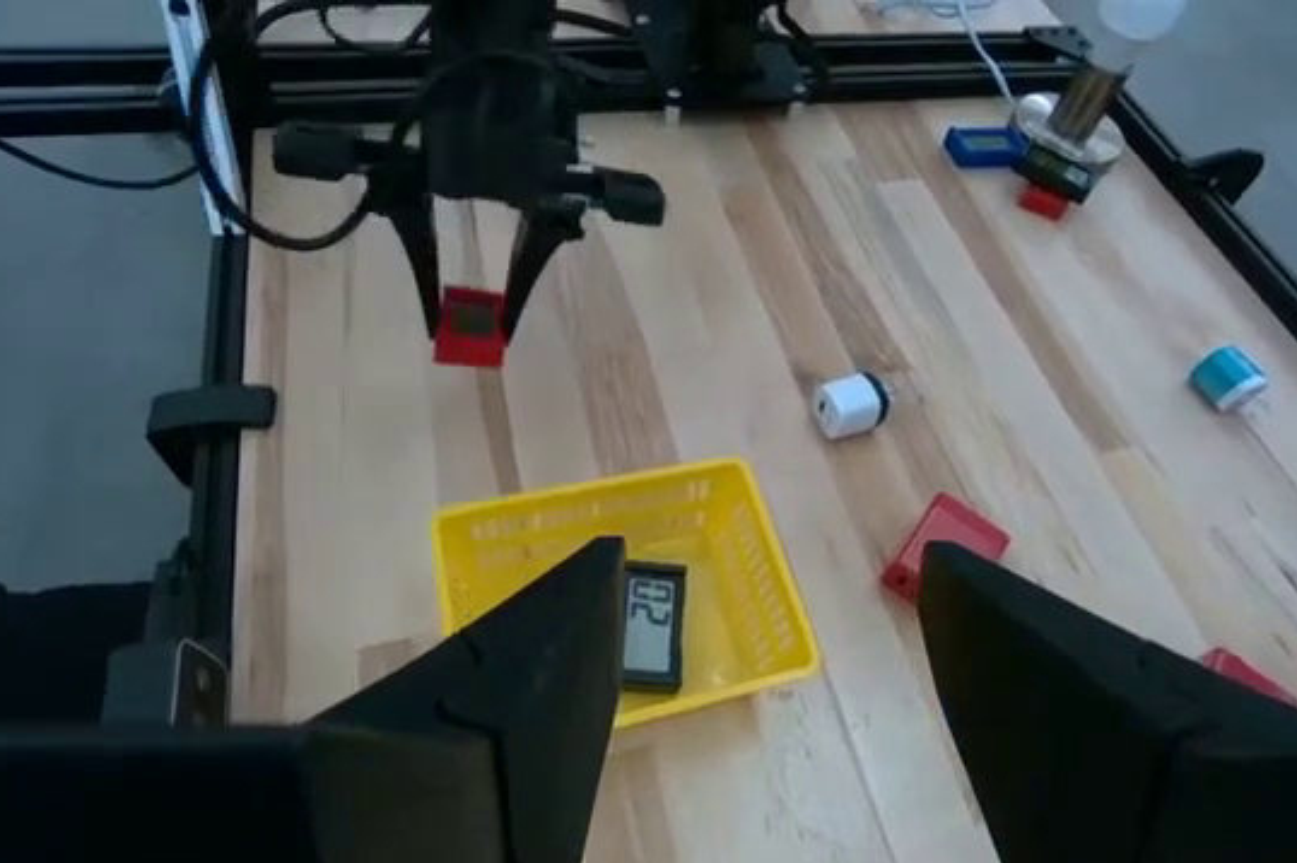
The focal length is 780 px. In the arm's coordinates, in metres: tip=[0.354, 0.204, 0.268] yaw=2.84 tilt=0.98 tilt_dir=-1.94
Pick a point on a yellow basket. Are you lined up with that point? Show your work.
Yellow basket: at (688, 517)
Where the gripper would land, going straight down: (655, 855)
Error right in the picture ≈ 0.009 m
Error up in the picture ≈ 0.157 m
Picture right, in the arm's axes = (cos(yaw), sin(yaw)) = (cos(2.84), sin(2.84)) = (-0.955, 0.297)
Picture up, in the arm's axes = (-sin(yaw), cos(yaw)) = (-0.297, -0.955)
Move = error right * picture right + error up * picture up = 0.009 * (-0.955, 0.297) + 0.157 * (-0.297, -0.955) = (-0.055, -0.147) m
Target = tip + move = (0.354, 0.204) + (-0.055, -0.147) = (0.299, 0.057) m
Distance to move = sqrt((-0.055)^2 + (-0.147)^2) = 0.157 m
Lined up (within 0.02 m)? 0.157 >= 0.02, so no
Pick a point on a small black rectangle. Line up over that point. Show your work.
Small black rectangle: at (656, 579)
Where the gripper would land, going straight down: (655, 855)
Error right in the picture ≈ -0.006 m
Error up in the picture ≈ 0.120 m
Picture right, in the arm's axes = (cos(yaw), sin(yaw)) = (cos(2.84), sin(2.84)) = (-0.955, 0.297)
Picture up, in the arm's axes = (-sin(yaw), cos(yaw)) = (-0.297, -0.955)
Move = error right * picture right + error up * picture up = -0.006 * (-0.955, 0.297) + 0.120 * (-0.297, -0.955) = (-0.030, -0.116) m
Target = tip + move = (0.354, 0.204) + (-0.030, -0.116) = (0.324, 0.088) m
Distance to move = sqrt((-0.030)^2 + (-0.116)^2) = 0.120 m
Already lined up (within 0.02 m)? 0.120 >= 0.02, so no
